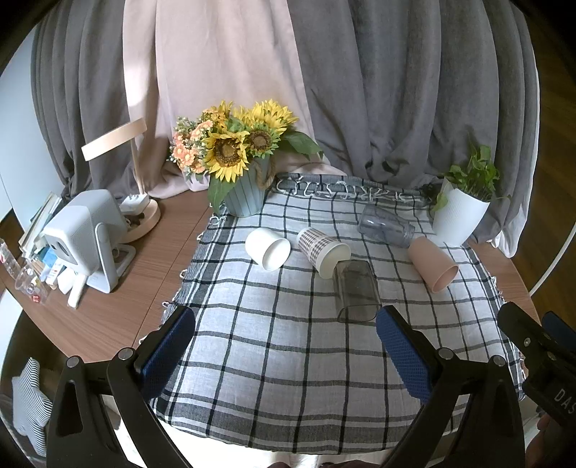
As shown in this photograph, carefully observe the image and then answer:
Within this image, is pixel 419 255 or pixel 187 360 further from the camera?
pixel 419 255

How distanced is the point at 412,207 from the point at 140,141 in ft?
2.74

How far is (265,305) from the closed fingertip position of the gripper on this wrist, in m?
0.23

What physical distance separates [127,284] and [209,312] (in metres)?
0.22

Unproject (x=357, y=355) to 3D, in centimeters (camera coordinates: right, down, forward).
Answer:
(10.5, 16.3, 28.3)

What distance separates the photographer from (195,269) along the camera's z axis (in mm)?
406

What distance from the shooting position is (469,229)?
1.331 feet

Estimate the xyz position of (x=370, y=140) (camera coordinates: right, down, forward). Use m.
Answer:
(0.218, -0.267, 0.497)

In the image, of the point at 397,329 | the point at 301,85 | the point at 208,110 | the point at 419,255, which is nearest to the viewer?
the point at 397,329

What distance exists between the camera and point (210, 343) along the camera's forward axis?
29.7cm

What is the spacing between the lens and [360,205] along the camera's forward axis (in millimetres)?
562

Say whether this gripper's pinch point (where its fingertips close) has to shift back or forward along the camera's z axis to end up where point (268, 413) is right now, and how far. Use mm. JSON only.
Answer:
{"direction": "forward", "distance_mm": 94}

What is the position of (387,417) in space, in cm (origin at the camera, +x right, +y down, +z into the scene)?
(13.7, 23.3, 20.6)

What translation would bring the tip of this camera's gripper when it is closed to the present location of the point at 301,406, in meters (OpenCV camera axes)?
(0.020, 0.176, 0.101)

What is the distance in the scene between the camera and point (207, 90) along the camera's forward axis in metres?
0.41

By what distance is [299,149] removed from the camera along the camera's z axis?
18.22 inches

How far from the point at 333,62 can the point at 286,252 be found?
43.0 centimetres

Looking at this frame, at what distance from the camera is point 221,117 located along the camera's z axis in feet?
1.13

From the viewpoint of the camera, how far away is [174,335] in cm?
8.0

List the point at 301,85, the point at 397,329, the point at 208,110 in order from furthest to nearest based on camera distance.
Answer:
the point at 301,85 → the point at 208,110 → the point at 397,329

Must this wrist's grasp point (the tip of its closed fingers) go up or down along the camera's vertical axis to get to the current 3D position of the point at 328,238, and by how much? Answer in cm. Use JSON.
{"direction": "up", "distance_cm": 4.5}

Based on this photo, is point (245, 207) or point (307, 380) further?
point (245, 207)

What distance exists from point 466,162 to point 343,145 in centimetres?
37.8

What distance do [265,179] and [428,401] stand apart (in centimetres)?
48.4

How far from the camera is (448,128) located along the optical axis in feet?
1.34

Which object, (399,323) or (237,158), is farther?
(237,158)

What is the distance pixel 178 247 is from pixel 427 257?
52.0cm
